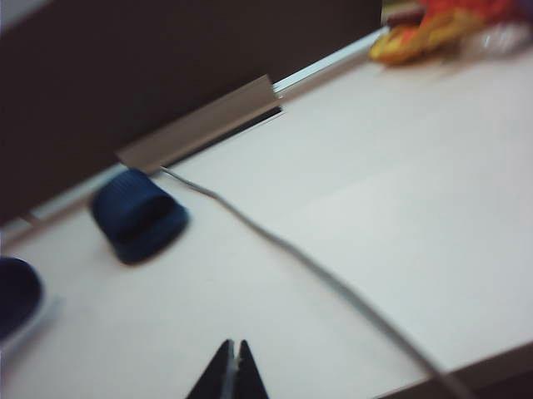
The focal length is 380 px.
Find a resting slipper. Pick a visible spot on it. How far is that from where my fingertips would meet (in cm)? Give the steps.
Where the fingertips would meet: at (235, 345), depth ≈ 9.6 cm
Resting slipper: at (137, 214), depth ≈ 51.7 cm
Forward = object depth - fingertip depth = 51.7 - 9.6 = 42.1 cm
Right of the fingertips ≈ -17.3 cm
Down from the fingertips ≈ -1.5 cm
Straight-line distance = √(forward² + right² + down²) = √(42.1² + (-17.3)² + (-1.5)²) = 45.5 cm
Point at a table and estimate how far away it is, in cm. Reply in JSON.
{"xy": [384, 207], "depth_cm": 34.4}
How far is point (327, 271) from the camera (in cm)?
31.1
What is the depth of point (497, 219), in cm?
27.3
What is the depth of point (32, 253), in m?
0.735
